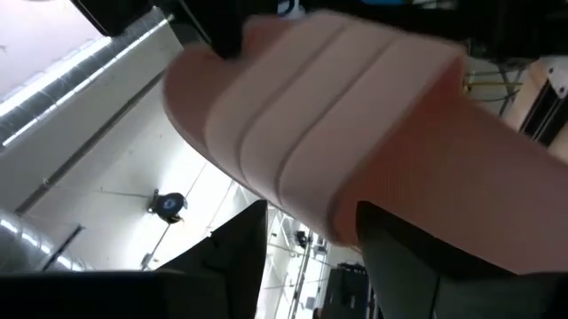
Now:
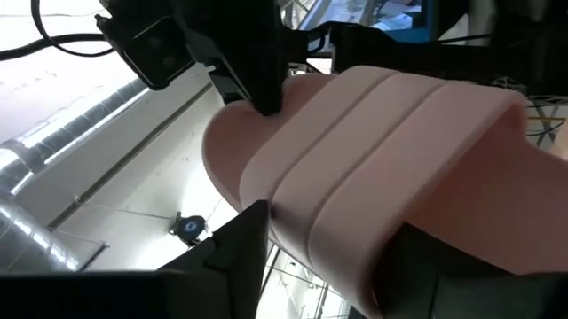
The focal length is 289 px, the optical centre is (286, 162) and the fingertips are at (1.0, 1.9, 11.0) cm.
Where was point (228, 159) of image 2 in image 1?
[192, 107]
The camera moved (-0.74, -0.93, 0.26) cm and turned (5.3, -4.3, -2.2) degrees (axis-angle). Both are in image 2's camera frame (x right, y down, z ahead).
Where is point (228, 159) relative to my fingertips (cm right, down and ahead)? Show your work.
Same point in image 1: (192, 107)
Lens distortion: small, but the point shifts too little to triangulate reliably
Estimated depth ≈ 15.1 cm
Right of the camera = (x - centre x) * depth / focal length = (228 - 286) * 15.1 / 289 = -3.0 cm
Down from the camera = (y - centre y) * depth / focal length = (159 - 162) * 15.1 / 289 = -0.2 cm
From the fingertips = (right, down, depth) - fingertips = (-3.0, -0.2, 15.1) - (1.0, 1.9, 11.0) = (-4.0, -2.1, 4.1) cm
Between the fingers? no
